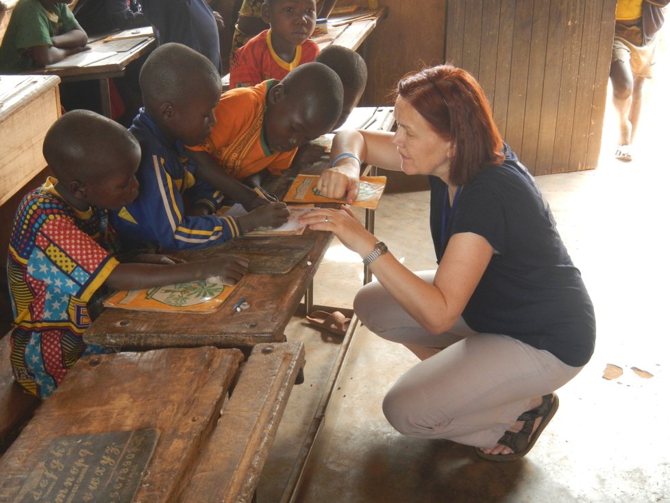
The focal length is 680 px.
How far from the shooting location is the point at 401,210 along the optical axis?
4.88 meters

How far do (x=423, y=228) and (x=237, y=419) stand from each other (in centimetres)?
333

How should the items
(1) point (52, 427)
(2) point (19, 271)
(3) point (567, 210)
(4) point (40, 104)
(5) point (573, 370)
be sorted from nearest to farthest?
(1) point (52, 427) → (2) point (19, 271) → (5) point (573, 370) → (4) point (40, 104) → (3) point (567, 210)

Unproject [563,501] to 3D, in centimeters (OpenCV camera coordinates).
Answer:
(78, 85, 230)

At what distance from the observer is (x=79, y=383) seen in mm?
1470

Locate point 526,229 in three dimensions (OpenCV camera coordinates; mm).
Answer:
(583, -66, 2059)

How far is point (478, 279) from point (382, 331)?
0.72 meters

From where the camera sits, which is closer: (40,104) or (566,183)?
(40,104)

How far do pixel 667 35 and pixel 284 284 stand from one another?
770 cm

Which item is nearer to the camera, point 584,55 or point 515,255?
point 515,255

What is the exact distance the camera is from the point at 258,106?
100 inches

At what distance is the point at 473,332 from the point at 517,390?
0.37 m

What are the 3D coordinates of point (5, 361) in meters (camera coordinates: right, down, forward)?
(-1.00, 0.34, 2.06)

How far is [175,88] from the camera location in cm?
213

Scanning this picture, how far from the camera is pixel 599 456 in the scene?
2510 mm

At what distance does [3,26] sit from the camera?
4.22m

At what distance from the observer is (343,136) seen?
2.80 metres

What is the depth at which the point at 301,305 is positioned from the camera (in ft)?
11.5

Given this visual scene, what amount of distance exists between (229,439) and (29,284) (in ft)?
2.96

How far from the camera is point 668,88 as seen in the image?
7770 mm

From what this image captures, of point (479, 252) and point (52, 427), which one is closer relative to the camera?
point (52, 427)

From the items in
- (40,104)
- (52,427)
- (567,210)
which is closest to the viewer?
(52,427)

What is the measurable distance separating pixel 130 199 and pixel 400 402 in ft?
3.60
